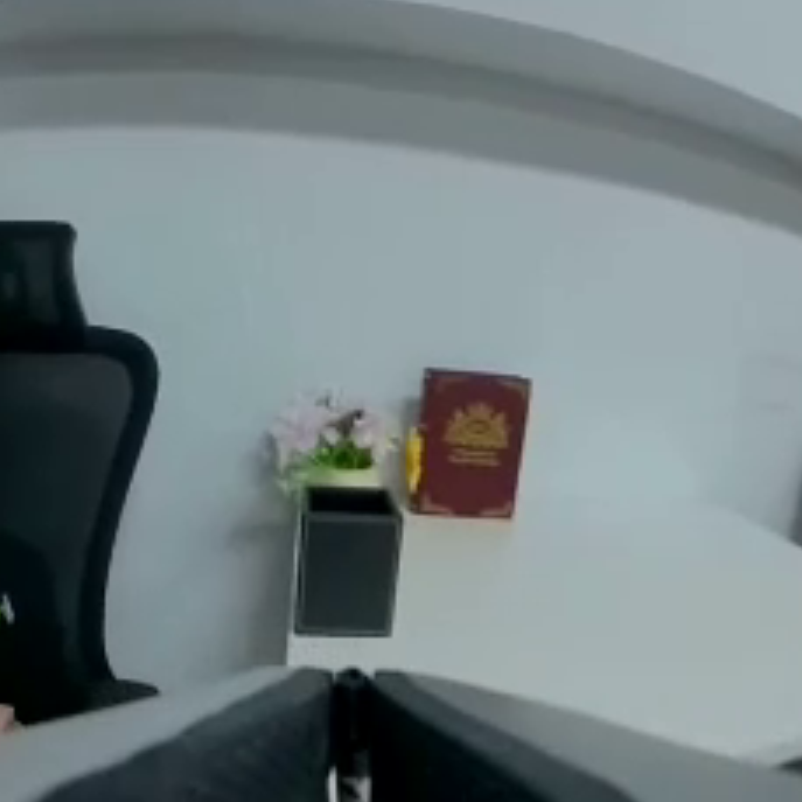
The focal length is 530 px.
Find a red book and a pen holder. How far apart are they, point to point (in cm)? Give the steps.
Red book: at (467, 446), depth ~ 78.0 cm
Pen holder: at (348, 558), depth ~ 43.7 cm
Gap in the image plane ~ 18.8 cm
Depth gap = 78.0 - 43.7 = 34.3 cm
Straight-line distance = sqrt(gap in the image plane**2 + depth gap**2) = sqrt(18.8**2 + 34.3**2) = 39.1 cm
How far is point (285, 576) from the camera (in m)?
0.876
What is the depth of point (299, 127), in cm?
76.8
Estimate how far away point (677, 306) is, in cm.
87.4
